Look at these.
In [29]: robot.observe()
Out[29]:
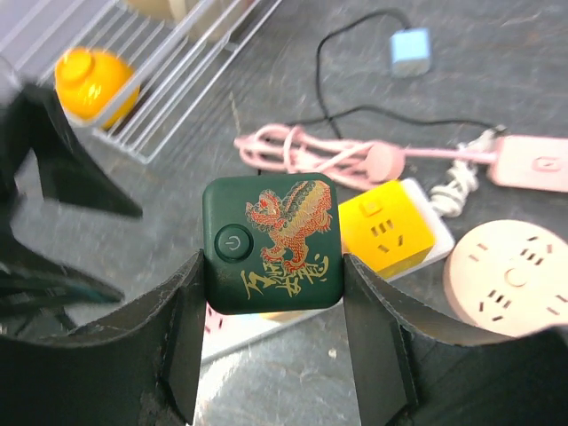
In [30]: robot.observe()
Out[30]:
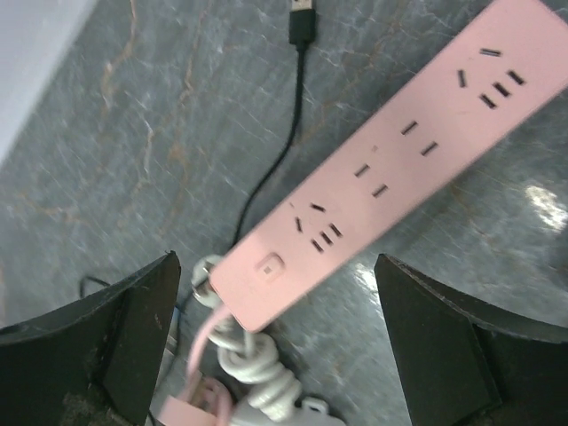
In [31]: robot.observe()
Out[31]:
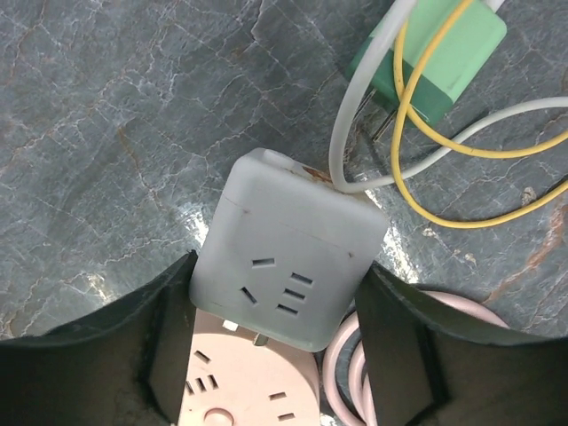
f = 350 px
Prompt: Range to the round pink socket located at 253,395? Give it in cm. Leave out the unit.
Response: 16.3

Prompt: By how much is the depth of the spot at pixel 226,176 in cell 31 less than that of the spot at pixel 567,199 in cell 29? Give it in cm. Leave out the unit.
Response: 15.2

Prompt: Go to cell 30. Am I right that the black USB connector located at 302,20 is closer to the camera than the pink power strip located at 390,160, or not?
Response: no

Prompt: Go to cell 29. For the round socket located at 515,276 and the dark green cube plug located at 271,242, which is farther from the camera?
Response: round socket

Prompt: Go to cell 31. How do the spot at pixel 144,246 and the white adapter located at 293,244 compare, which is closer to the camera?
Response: white adapter located at 293,244

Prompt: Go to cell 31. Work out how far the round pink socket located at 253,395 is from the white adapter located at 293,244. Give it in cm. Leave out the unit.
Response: 9.1

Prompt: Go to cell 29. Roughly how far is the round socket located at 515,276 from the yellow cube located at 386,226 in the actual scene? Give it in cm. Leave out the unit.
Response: 12.1

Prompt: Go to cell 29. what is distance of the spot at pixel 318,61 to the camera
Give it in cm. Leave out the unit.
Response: 44.8

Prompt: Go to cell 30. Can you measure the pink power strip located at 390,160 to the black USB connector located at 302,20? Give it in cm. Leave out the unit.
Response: 9.9

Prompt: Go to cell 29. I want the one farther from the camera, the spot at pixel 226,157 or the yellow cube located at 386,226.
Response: spot at pixel 226,157

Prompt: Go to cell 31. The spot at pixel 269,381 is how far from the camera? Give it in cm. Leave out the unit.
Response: 16.1

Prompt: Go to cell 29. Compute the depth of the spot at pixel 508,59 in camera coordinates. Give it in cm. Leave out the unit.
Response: 38.8

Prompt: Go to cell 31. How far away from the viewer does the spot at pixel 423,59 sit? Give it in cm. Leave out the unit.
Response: 11.9

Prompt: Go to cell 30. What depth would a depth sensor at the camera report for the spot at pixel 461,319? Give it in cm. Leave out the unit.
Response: 8.0

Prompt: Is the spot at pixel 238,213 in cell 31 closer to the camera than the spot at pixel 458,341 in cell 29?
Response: no

